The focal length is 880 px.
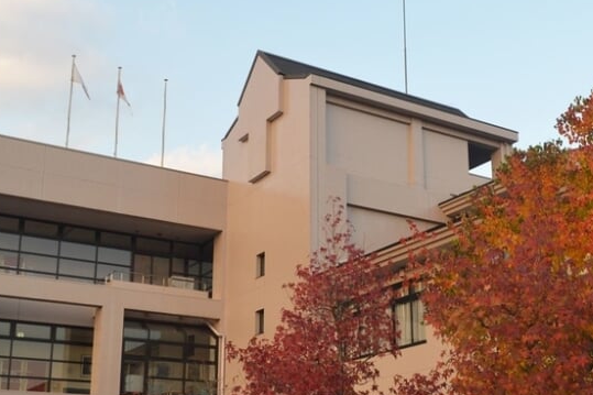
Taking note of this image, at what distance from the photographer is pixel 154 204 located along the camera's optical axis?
3959cm

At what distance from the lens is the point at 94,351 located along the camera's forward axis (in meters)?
37.4

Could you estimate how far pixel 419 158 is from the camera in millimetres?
37453

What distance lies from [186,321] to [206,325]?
36.4 inches

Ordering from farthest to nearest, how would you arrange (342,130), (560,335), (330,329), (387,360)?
(342,130), (387,360), (330,329), (560,335)

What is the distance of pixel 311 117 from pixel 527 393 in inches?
965

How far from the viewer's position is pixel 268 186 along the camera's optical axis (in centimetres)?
3753

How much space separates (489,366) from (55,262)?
31.2 meters

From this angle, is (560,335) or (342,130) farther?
(342,130)

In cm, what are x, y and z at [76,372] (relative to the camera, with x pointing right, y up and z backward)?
(-977, -779, -3930)

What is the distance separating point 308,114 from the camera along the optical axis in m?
34.8

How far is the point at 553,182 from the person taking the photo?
51.0 ft

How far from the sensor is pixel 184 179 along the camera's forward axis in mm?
40626

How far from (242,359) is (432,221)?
64.5ft

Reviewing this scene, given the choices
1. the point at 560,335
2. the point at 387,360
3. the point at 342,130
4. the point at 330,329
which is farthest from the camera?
the point at 342,130

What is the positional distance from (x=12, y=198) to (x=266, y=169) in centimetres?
1055

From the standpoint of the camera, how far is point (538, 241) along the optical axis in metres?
12.1

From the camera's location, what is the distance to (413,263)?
15242 mm

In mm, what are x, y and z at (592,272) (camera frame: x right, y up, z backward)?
(4391, -1101, -12718)

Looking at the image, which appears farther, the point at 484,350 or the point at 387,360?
the point at 387,360

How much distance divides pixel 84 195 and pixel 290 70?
33.8ft

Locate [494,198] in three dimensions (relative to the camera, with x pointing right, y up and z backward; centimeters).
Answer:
(376, -2, -1648)
